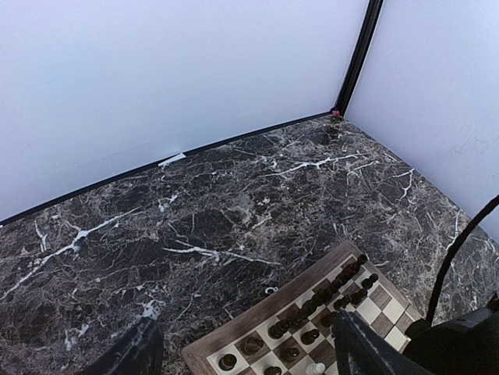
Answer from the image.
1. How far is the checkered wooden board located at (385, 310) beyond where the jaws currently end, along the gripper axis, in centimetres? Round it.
15 cm
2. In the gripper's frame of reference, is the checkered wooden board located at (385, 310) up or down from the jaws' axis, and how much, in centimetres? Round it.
Down: 19 cm
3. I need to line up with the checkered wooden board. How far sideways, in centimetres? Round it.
Right: 19 cm
